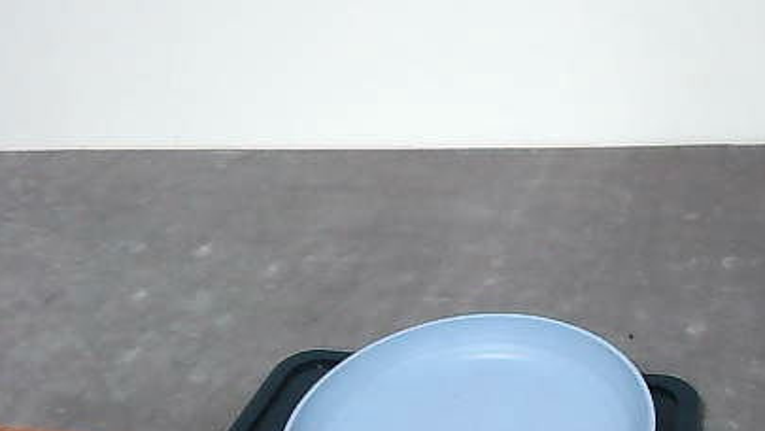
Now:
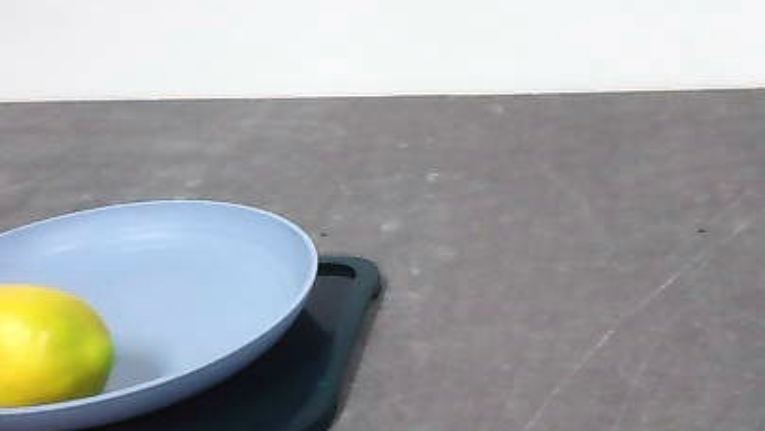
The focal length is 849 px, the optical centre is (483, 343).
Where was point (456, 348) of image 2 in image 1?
out of view
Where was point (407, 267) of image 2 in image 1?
[720, 386]
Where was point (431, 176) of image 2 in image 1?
[728, 262]
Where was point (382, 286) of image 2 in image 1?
[700, 411]
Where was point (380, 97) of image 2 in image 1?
[658, 147]
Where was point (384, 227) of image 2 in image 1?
[690, 331]
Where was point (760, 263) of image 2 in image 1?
out of view
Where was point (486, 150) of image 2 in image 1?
out of view
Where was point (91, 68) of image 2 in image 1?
[387, 120]
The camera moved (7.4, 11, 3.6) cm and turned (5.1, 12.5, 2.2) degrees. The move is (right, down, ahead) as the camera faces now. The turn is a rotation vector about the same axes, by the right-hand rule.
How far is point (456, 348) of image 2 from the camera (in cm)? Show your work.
In image 1: out of view, so can't triangulate
Depth by eye: about 40.6 cm
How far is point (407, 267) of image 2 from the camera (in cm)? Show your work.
In image 1: (720, 386)
Lens distortion: small
Corrected for the turn = (720, 386) rotated by (-5.1, -12.5, -2.2) degrees = (533, 454)
Shift in y = 454 - 267 = 187 px
Pixels from centre = 454 - 343 = 111 px
Depth = (focal length * move down - pixels from centre * move ahead) / shift = (849 * 11 - 111 * 3.6) / 187 = (9339 - 399.6) / 187 = 8939.4 / 187 = 47.8 cm
